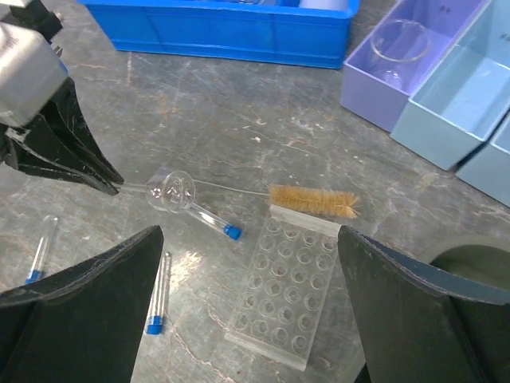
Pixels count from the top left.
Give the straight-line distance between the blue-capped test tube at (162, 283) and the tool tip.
The blue-capped test tube at (162, 283) is 22.3 cm away.

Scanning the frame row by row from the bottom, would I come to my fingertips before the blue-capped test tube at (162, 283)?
No.

